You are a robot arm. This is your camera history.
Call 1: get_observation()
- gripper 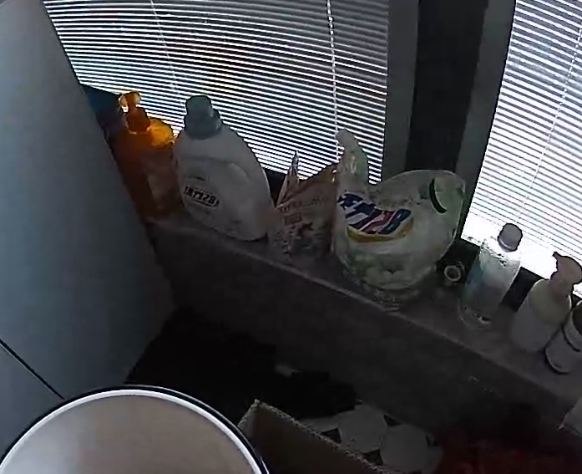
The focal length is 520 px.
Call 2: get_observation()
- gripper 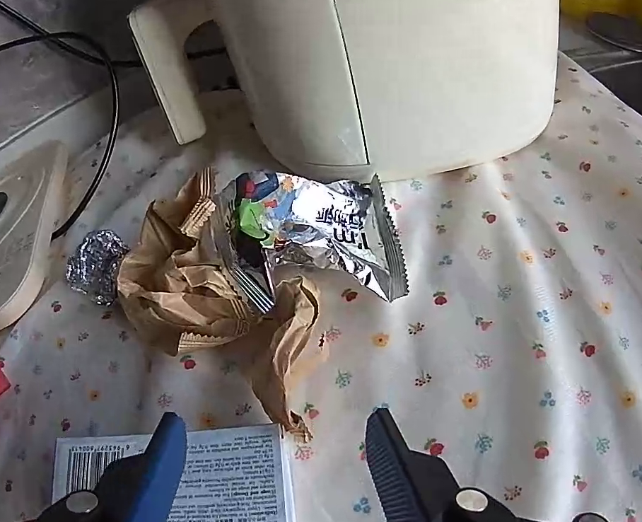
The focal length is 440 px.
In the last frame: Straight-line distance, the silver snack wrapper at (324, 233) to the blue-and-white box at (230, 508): 13.2 centimetres.
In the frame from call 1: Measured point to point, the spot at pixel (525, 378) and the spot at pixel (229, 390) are 62.6 centimetres apart.
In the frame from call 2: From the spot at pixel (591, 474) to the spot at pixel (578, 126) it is 22.4 centimetres.
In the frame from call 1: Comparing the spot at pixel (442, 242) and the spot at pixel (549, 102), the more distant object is the spot at pixel (442, 242).
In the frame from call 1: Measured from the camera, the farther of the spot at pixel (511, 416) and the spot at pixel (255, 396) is the spot at pixel (255, 396).
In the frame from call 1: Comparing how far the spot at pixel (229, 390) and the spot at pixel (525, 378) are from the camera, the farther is the spot at pixel (229, 390).
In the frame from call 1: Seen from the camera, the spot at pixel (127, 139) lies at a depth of 79.1 centimetres.
